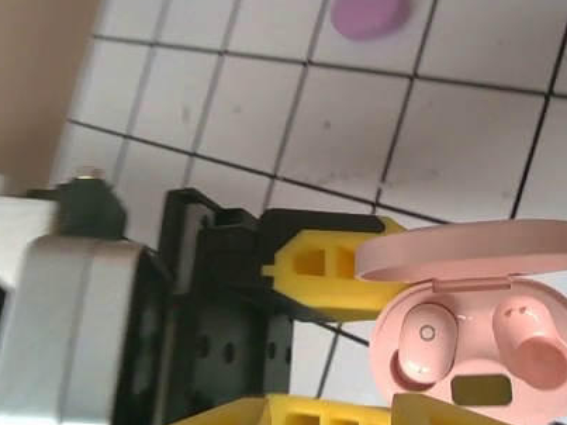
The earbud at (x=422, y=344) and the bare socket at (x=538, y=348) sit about 3 cm from each other.
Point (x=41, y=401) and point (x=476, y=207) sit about 32 cm from each other.
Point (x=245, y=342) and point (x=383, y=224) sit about 6 cm from each other.
